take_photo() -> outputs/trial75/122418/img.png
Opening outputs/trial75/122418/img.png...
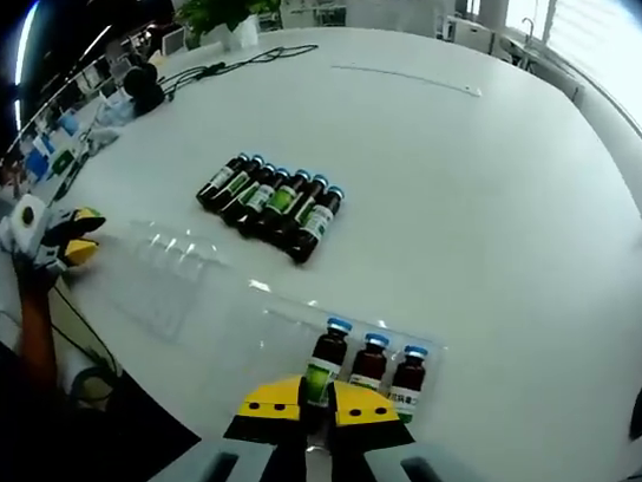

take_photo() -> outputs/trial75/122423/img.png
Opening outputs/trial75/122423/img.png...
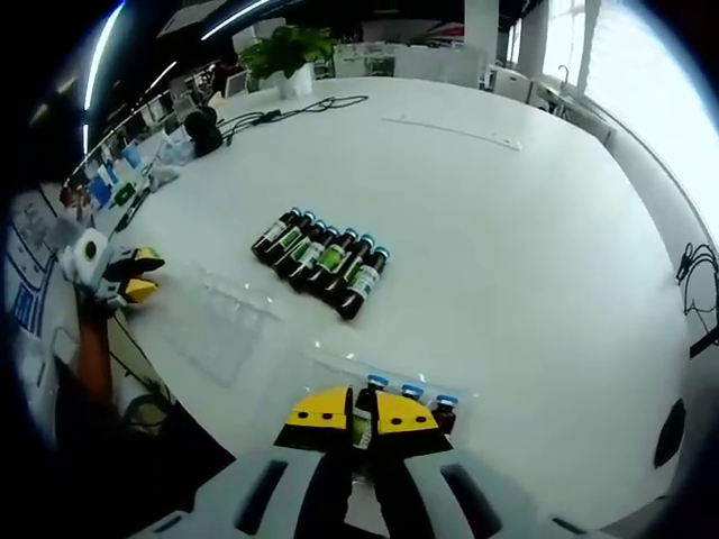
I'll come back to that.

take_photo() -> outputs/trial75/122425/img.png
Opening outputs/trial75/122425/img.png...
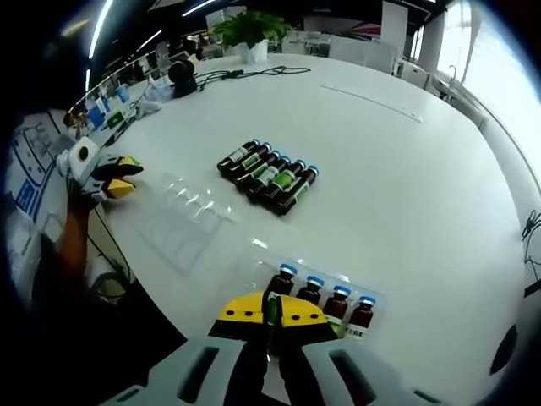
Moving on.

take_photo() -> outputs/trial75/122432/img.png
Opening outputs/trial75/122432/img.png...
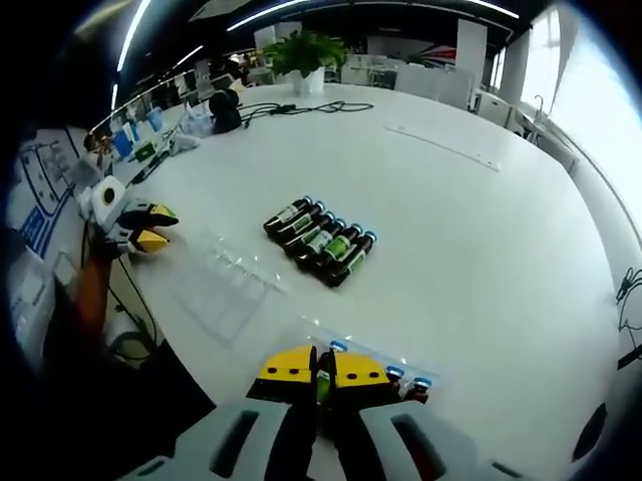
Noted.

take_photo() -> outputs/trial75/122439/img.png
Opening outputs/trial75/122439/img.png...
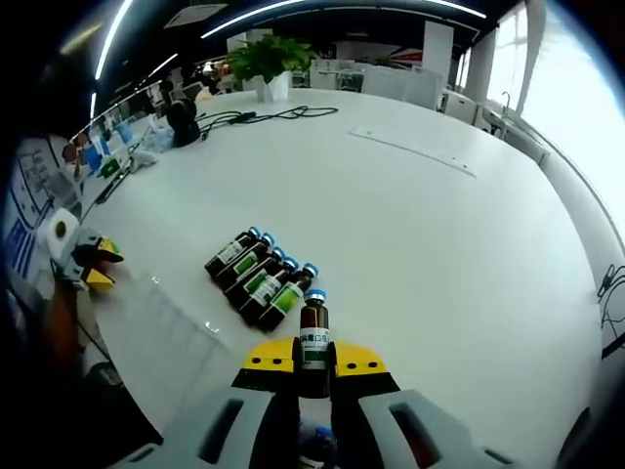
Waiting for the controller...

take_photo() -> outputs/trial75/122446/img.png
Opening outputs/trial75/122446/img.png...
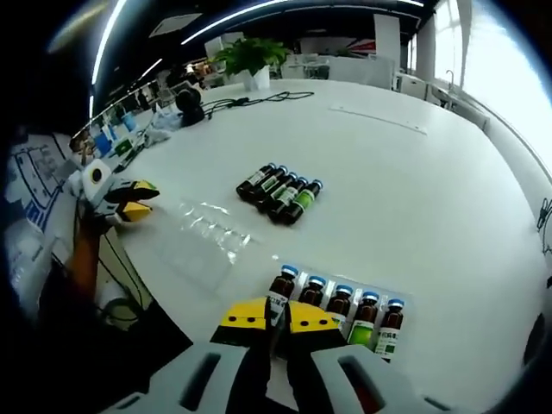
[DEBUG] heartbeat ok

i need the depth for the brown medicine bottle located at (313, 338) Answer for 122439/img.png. Around 0.102 metres
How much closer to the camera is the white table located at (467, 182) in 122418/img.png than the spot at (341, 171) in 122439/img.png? 0.088 metres
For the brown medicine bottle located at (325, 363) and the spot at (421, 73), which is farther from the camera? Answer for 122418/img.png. The spot at (421, 73)
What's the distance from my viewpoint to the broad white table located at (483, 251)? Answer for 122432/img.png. Around 0.217 metres
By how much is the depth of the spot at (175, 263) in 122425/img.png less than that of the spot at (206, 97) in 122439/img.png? 0.882 metres
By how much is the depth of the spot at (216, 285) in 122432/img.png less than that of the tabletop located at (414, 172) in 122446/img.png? 0.037 metres
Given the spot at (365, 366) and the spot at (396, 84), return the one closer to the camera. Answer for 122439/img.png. The spot at (365, 366)
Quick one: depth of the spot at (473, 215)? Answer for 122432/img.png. Around 0.254 metres
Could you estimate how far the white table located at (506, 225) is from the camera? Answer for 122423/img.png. Around 0.239 metres
